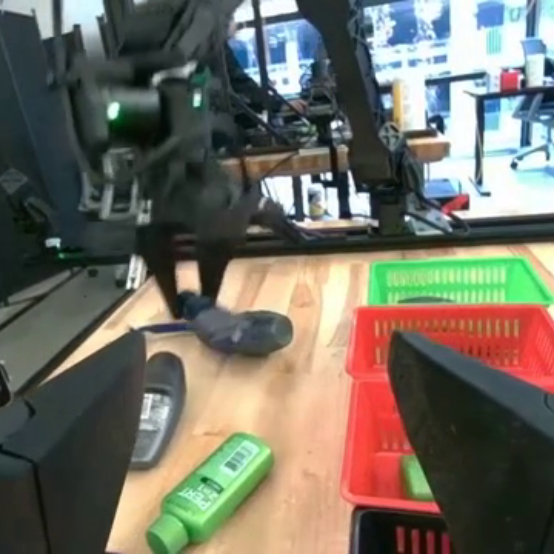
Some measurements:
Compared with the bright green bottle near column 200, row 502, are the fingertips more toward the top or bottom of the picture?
Top.
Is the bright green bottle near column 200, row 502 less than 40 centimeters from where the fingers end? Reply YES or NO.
YES.
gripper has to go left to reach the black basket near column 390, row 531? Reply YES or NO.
NO.
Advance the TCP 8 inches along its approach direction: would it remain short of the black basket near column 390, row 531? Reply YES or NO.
NO.
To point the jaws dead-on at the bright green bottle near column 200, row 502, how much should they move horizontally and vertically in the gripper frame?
Left by 2.9 centimeters and down by 18.2 centimeters.
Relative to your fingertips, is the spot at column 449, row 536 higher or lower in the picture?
Lower.
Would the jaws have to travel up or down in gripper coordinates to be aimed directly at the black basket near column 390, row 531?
Down.
